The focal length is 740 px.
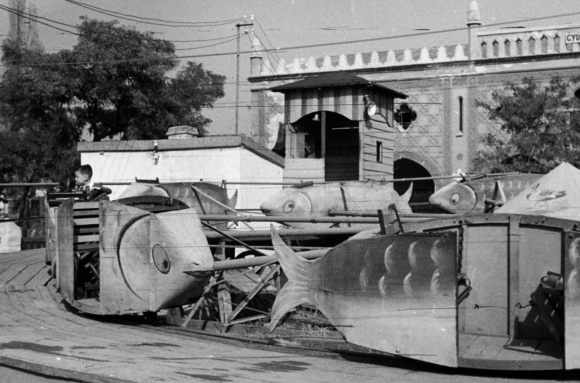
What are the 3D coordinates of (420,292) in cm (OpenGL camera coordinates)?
(124, -97, -707)

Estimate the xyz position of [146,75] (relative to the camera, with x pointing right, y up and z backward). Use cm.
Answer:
(-493, 398, -2534)

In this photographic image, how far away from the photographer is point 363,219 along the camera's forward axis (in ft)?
39.5

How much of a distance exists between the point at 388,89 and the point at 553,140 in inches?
200

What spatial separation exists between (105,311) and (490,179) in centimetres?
871

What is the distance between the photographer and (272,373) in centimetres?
712

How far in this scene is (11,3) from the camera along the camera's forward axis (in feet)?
107

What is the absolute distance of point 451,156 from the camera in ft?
99.6

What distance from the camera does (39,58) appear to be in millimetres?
26229

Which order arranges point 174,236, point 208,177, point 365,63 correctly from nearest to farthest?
point 174,236, point 208,177, point 365,63

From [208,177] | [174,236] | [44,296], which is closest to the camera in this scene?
[174,236]

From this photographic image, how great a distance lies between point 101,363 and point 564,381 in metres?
4.55

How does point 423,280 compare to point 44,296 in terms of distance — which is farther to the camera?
point 44,296

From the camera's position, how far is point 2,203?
37.4 meters

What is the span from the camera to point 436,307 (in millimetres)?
7005

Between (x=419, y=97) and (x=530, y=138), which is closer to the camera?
(x=530, y=138)

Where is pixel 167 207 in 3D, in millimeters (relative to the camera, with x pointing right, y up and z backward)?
(-1846, -237, -11100)

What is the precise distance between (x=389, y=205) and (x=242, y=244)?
3755mm

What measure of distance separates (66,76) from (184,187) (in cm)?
1273

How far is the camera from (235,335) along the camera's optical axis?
31.8ft

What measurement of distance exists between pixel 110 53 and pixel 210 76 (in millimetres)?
5281

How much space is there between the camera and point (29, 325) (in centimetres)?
1007

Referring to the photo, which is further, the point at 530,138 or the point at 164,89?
the point at 164,89
